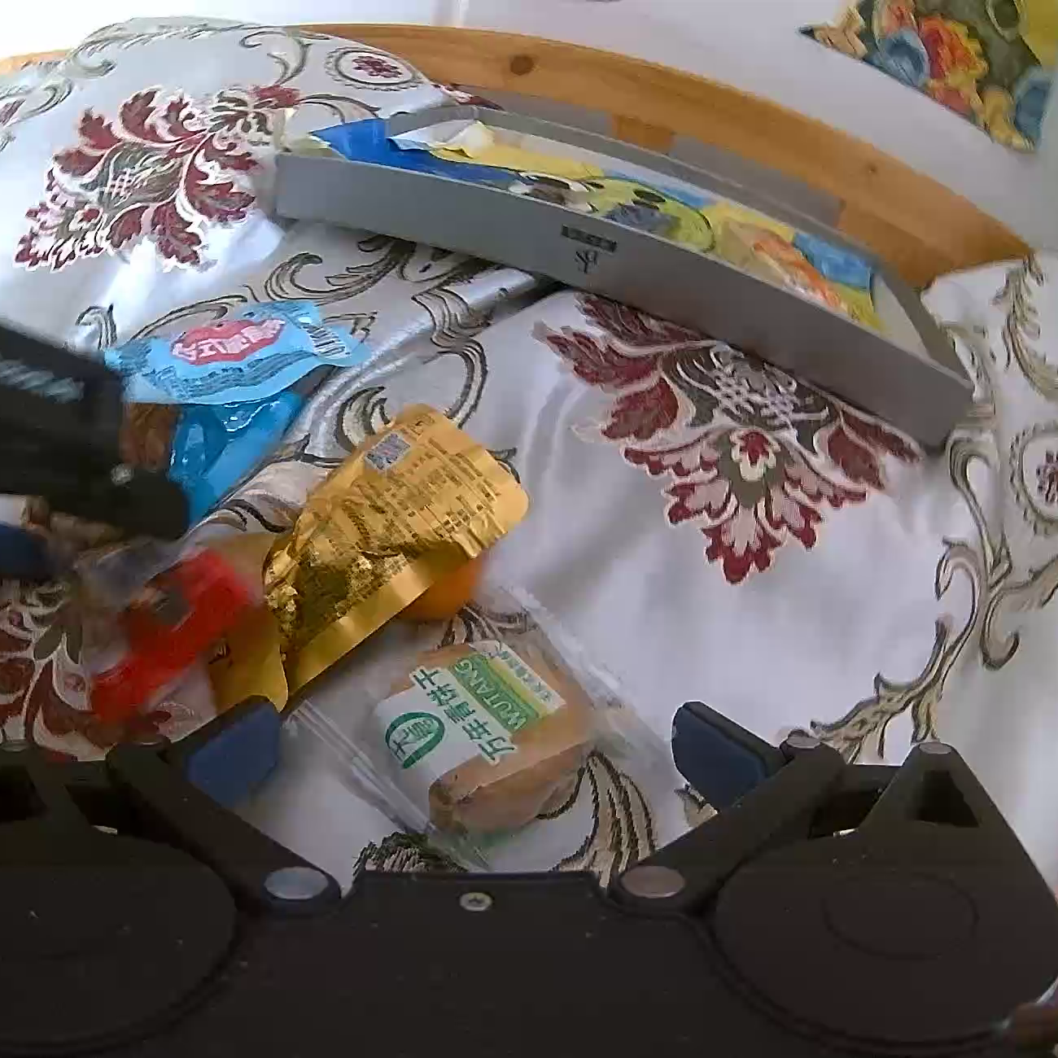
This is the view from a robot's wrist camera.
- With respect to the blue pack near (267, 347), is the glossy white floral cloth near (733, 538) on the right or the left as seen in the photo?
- right
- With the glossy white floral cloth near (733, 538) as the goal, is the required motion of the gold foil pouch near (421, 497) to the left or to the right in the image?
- right
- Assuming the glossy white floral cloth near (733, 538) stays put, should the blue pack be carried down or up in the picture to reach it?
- down
